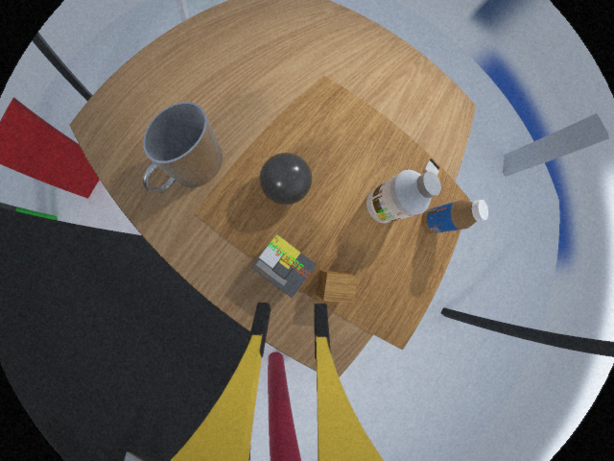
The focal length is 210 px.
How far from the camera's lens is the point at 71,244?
1.159 ft

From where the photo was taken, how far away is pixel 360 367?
110.0 centimetres

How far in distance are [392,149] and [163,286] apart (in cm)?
94.5

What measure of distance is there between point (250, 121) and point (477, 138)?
2.407 meters

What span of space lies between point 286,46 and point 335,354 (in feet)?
2.074

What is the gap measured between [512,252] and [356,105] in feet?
8.257

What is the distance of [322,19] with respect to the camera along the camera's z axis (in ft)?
1.245

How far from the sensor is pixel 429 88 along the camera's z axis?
404 millimetres

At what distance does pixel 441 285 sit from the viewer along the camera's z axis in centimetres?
125.7

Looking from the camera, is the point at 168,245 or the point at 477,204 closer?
the point at 477,204

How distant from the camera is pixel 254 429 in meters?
0.931

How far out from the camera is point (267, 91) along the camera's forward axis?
0.323 metres

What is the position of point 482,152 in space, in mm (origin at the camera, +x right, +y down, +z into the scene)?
(1838, -821, 1528)

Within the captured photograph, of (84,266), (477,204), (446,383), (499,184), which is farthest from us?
(499,184)

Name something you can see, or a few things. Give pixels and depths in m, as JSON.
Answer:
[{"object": "bottle", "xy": [403, 196], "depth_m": 0.236}, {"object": "mug", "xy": [177, 139], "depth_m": 0.263}, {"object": "block", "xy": [337, 286], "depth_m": 0.261}, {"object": "box", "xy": [284, 266], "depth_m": 0.249}, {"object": "plug", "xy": [431, 167], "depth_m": 0.352}, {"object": "ball", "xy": [285, 179], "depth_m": 0.238}]

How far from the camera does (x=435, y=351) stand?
47.37 inches

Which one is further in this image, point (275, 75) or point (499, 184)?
point (499, 184)

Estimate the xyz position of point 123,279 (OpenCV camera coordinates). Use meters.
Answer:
(-0.638, 0.171, 0.509)
